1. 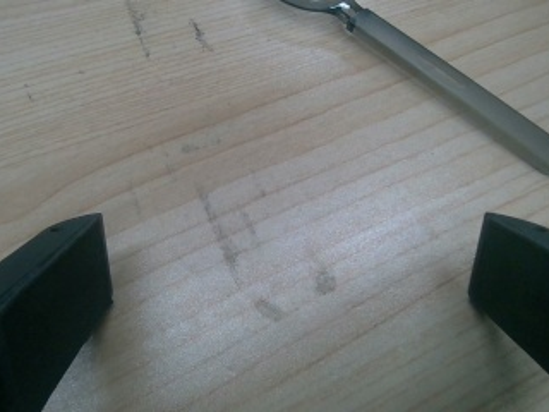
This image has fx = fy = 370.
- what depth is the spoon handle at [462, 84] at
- 13.2 cm
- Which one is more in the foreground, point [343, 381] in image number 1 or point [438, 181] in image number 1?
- point [343, 381] in image number 1
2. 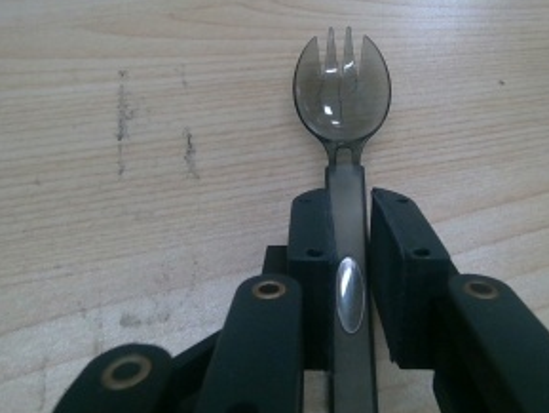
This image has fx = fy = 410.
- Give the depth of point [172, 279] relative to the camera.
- 11.4 cm
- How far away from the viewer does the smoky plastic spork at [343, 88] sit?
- 11.5 cm
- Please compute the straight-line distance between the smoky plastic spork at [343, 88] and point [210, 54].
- 5.9 cm
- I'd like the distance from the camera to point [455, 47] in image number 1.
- 14.4 cm
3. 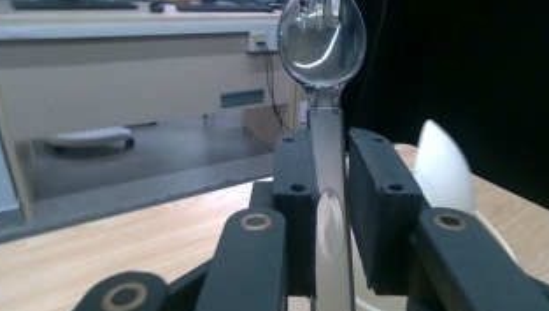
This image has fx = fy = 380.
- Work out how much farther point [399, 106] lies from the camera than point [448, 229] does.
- 161.3 cm
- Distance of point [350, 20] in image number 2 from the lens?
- 15.5 cm
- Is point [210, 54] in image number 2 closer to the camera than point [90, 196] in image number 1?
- no
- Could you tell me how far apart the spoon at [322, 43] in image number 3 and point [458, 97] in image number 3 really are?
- 150.7 cm
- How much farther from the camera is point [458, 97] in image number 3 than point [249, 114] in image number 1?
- 131.5 cm
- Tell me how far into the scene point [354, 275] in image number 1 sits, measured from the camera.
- 10.3 cm
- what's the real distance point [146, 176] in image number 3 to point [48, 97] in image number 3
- 56.7 cm
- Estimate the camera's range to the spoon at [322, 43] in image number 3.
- 12.0 cm
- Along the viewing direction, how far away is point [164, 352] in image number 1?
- 9.2 cm
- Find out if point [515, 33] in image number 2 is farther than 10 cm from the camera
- yes
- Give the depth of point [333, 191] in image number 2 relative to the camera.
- 10.1 cm
